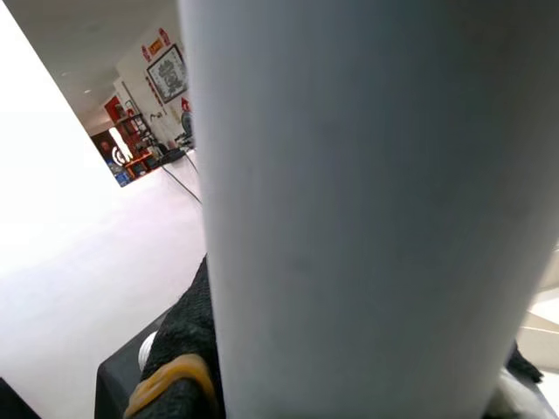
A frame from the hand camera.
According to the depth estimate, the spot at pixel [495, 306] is 0.054 m from the camera.
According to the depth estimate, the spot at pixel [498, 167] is 0.045 m from the camera.
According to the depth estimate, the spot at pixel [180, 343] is 0.070 m from the camera.
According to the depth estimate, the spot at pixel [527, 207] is 0.048 m from the camera.
